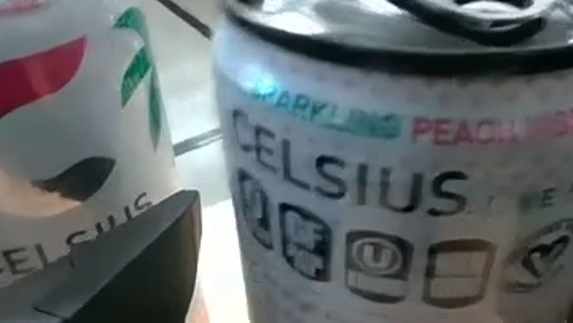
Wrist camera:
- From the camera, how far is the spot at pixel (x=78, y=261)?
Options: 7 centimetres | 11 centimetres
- 7 centimetres
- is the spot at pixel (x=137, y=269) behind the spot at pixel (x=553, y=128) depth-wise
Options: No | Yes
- Yes
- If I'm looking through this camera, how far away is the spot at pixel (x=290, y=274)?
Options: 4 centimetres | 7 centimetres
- 7 centimetres
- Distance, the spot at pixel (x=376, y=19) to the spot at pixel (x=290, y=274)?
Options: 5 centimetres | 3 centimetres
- 3 centimetres
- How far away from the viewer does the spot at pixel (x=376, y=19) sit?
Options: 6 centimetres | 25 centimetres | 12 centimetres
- 6 centimetres
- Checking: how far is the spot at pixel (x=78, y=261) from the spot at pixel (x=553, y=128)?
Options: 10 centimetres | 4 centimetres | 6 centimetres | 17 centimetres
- 6 centimetres
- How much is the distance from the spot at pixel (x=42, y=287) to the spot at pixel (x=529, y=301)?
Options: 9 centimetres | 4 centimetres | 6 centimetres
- 6 centimetres
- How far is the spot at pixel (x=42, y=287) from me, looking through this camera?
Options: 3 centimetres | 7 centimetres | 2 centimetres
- 7 centimetres
